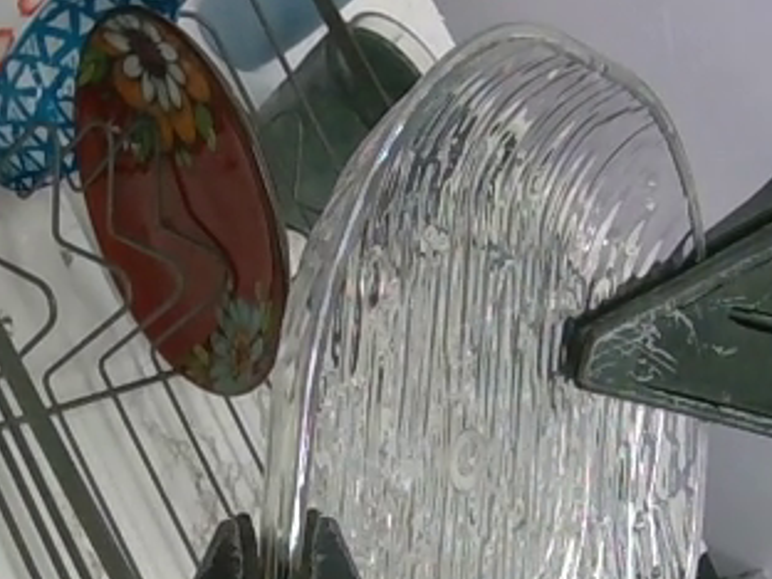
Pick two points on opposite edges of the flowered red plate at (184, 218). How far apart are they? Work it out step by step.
Real size ≈ 15.7 cm
Opposite edges: (121, 14), (238, 394)
Apparent size = √((238 - 121)² + (394 - 14)²) = 398 px
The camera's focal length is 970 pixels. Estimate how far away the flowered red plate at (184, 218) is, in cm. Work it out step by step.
Distance from the camera = focal length · real size / apparent size = 970 · 15.7 / 398 = 38.3 cm
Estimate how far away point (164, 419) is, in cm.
46.0
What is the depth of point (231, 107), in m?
0.351
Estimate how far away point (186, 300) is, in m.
0.417
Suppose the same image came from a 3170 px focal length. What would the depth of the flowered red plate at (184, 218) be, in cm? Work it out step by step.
Distance from the camera = focal length · real size / apparent size = 3170 · 15.7 / 398 = 125.0 cm
